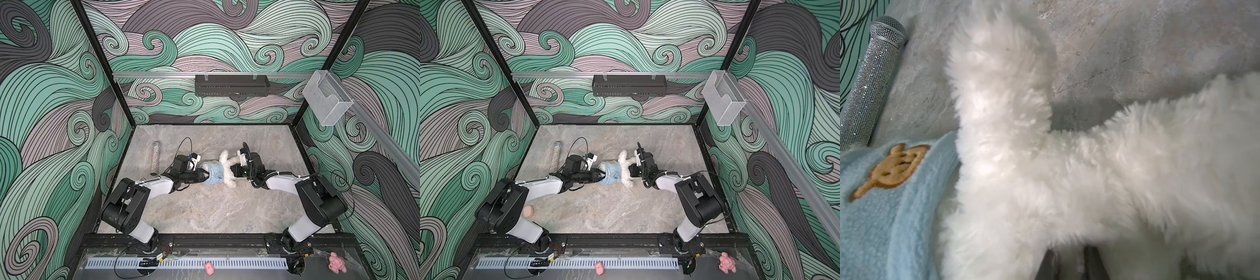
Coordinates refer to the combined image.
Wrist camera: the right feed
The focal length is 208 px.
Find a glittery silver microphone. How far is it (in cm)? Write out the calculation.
Location: (869, 84)
Opposite edges: (851, 145), (892, 18)
Apparent size = √((892 - 851)² + (145 - 18)²) = 133 px
Actual size ≈ 21.4 cm
Distance from the camera = focal length × actual size / apparent size = 208 × 21.4 / 133 = 33.5 cm
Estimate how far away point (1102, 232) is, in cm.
9.2
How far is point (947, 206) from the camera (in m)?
0.115
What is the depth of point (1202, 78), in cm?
13.9
